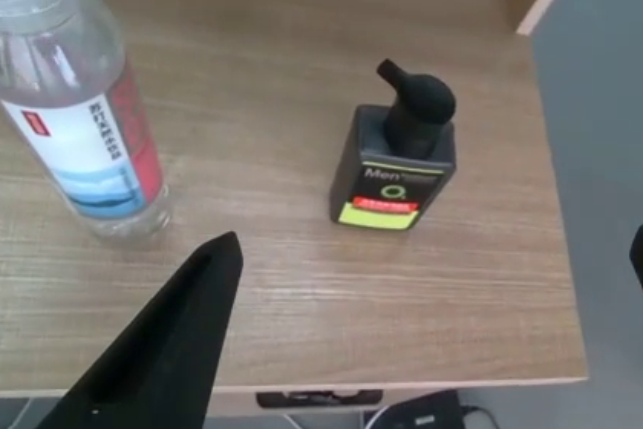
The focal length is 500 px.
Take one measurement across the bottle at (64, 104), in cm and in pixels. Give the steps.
Actual size ≈ 5.5 cm
Edge pixels: (23, 135), (127, 59)
Apparent size = √((127 − 23)² + (135 − 59)²) = 129 px
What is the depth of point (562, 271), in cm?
42.1
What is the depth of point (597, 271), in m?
1.381
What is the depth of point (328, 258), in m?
0.369
